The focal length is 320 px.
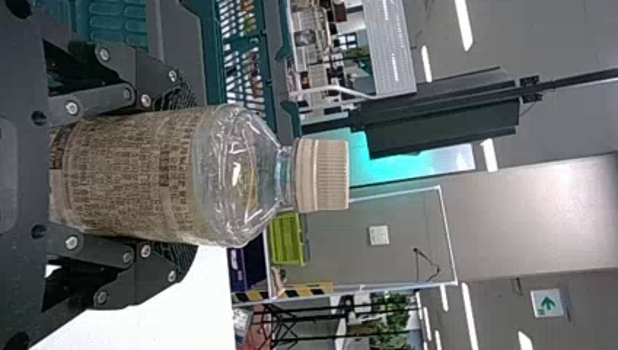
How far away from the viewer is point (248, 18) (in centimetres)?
58.2

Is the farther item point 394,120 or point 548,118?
point 548,118

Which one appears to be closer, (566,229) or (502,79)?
(502,79)

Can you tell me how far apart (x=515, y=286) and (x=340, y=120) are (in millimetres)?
2799

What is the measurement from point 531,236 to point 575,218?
28.1 centimetres

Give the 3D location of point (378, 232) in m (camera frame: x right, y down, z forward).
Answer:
(0.443, 0.405, 2.173)

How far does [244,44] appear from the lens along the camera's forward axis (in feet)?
1.87

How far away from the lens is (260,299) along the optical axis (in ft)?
7.36

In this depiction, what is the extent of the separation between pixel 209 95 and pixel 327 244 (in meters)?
1.80

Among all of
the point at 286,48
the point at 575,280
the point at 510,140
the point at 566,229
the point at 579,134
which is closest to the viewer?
the point at 286,48

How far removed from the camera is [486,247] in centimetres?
202.2

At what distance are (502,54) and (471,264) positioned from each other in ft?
8.13

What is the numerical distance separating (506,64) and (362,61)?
13.340 ft

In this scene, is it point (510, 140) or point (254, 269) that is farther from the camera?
point (510, 140)

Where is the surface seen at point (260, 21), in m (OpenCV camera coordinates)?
(-0.096, -0.274, 0.566)

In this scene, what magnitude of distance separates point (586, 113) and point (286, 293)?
2476 millimetres

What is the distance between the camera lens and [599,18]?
6.805 feet

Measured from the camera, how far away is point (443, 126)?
150.5 centimetres

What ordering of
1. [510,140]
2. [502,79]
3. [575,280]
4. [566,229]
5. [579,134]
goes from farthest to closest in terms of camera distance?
1. [510,140]
2. [575,280]
3. [579,134]
4. [566,229]
5. [502,79]

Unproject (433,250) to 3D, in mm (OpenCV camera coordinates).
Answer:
(794, 506, 2090)

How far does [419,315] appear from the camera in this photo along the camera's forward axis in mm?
4272

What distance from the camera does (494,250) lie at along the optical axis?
2009mm

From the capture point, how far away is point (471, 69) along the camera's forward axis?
410.8 cm
